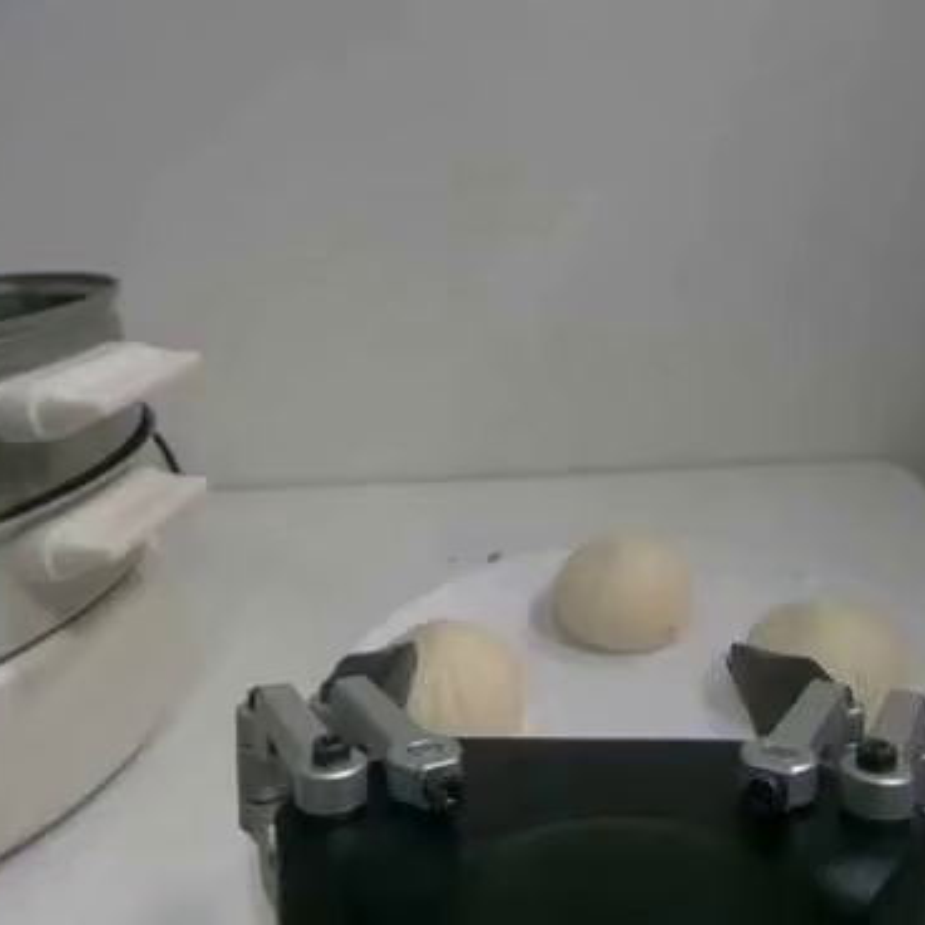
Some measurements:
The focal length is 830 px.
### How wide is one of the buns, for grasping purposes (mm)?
81 millimeters

